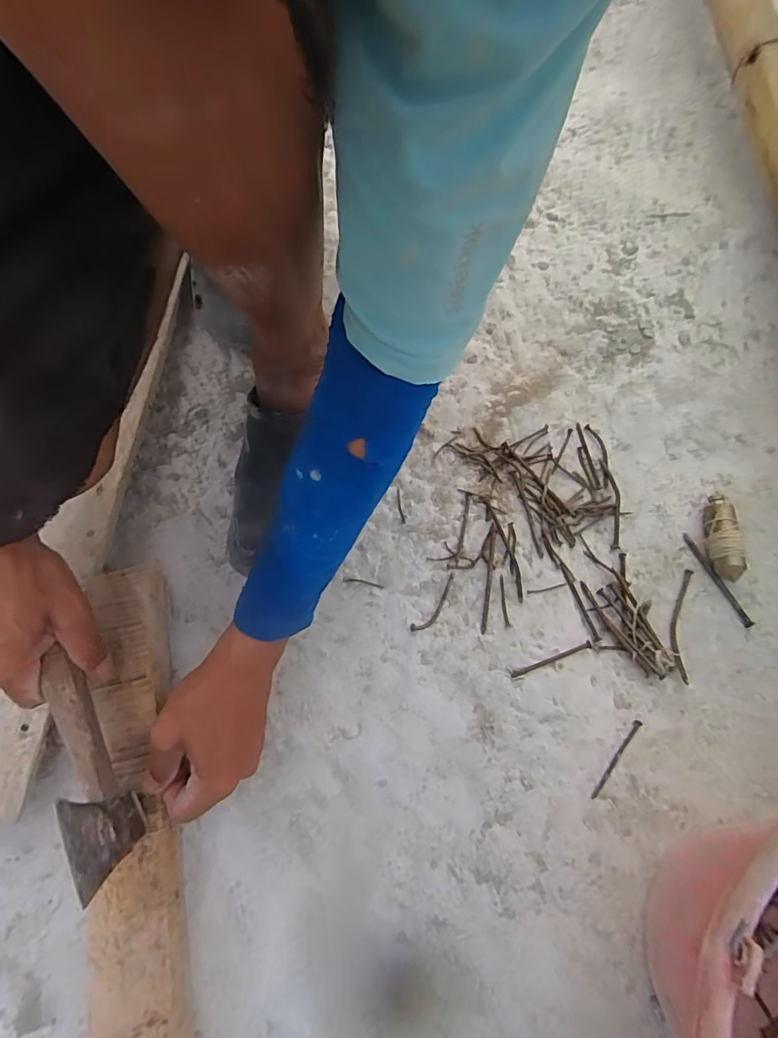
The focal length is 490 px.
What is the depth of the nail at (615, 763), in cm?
40.1
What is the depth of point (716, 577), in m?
0.448
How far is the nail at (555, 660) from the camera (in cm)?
42.7
